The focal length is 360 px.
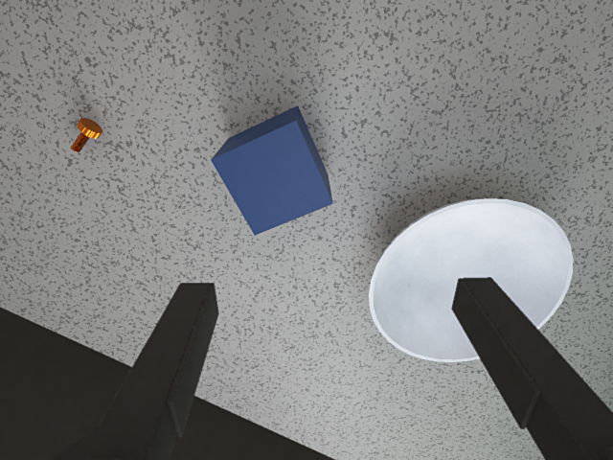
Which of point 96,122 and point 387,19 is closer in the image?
point 387,19

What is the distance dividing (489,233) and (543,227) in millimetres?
38

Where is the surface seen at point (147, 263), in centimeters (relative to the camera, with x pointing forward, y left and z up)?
(29.6, 13.1, -2.7)

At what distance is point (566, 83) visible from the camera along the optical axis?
23.4cm

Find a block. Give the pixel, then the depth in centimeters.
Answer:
(274,172), 20.5 centimeters

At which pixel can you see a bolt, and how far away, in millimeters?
(86, 131), 233 millimeters

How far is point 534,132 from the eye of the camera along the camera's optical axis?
0.248 metres

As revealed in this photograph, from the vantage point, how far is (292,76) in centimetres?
23.1

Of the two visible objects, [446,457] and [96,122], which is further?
[446,457]

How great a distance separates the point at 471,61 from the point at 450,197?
93 millimetres

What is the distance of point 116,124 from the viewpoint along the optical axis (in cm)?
24.5

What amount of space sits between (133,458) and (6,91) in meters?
0.273

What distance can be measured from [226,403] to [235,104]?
0.991ft

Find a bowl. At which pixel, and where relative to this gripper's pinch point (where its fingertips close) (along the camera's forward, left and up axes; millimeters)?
[466, 251], offset (175, -119, 3)

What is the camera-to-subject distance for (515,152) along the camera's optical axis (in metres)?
0.255

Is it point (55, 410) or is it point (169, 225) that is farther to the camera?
point (55, 410)

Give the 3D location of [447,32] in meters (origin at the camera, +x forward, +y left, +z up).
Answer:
(0.220, -0.087, 0.121)

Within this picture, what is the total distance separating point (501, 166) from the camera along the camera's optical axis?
0.850 feet

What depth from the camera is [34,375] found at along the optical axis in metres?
0.521

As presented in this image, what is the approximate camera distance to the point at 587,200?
272 millimetres
